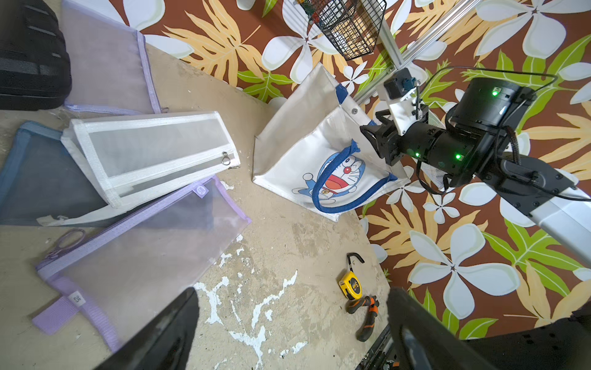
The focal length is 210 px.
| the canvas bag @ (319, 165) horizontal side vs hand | Right |
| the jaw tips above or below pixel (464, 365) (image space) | Above |
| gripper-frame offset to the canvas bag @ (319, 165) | Right: 0.054 m, down: 0.081 m and forward: 0.352 m |
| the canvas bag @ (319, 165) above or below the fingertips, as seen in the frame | Above |
